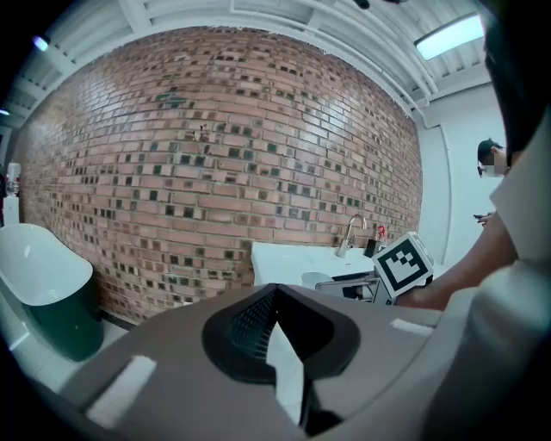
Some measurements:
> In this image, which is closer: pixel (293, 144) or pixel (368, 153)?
pixel (293, 144)
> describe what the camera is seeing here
A fisheye view of a bathroom-style room with a patterned brick wall, a green and white tub, a white sink with a tap, and a person at the right near a black and white marker.
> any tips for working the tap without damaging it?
move the handle gently, don't pull on the spout
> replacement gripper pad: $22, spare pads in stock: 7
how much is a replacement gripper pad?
$22
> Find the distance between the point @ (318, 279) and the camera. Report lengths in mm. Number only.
274
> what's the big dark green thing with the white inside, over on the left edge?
a freestanding bathtub
